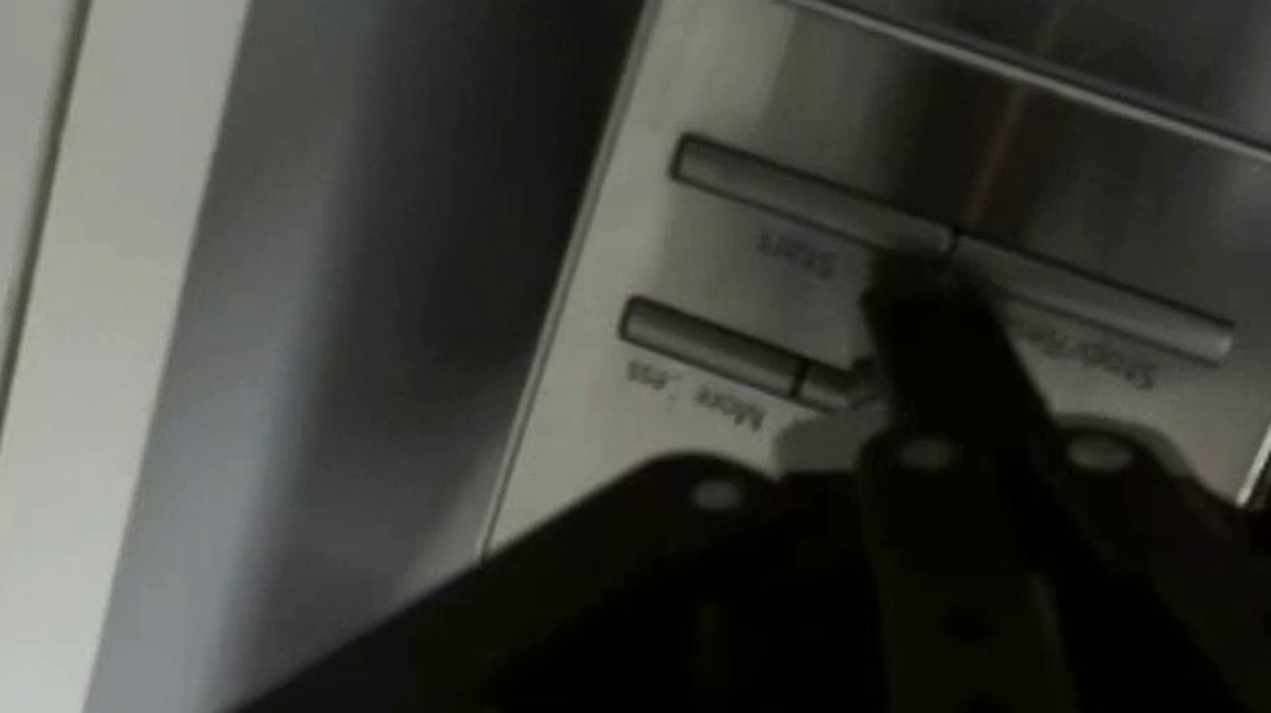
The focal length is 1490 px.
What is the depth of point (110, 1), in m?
0.170
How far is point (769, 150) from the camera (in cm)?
17.0
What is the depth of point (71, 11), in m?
0.173
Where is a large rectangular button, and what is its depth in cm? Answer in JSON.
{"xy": [1044, 284], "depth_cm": 16.8}
